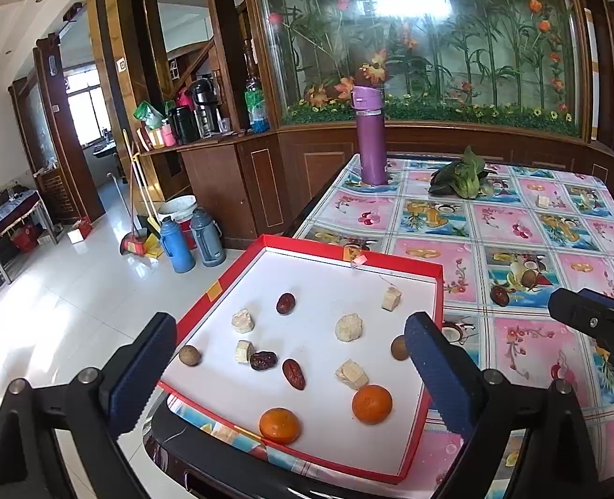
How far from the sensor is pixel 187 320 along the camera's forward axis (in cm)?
30.5

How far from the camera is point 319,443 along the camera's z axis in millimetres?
203

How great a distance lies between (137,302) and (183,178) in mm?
1050

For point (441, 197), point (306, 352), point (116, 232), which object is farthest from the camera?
point (116, 232)

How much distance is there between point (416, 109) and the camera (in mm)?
1273

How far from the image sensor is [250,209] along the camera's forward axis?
1678 millimetres

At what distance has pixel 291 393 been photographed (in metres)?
0.247

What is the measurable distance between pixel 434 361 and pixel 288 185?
165.9 centimetres

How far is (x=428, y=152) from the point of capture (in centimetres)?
129.5

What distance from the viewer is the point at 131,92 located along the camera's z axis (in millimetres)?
1512

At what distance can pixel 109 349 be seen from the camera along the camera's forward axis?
123.0cm

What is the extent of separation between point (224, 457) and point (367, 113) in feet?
2.029

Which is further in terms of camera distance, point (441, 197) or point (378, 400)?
point (441, 197)

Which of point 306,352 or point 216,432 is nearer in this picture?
point 216,432

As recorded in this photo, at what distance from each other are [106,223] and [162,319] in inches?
136.25

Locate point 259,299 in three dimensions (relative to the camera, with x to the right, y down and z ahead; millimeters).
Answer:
(-58, 63, 354)

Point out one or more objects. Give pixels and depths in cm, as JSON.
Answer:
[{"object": "red tray", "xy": [437, 297], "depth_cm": 31.8}]

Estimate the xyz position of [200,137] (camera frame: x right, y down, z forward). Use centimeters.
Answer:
(-66.7, -70.3, 164.3)
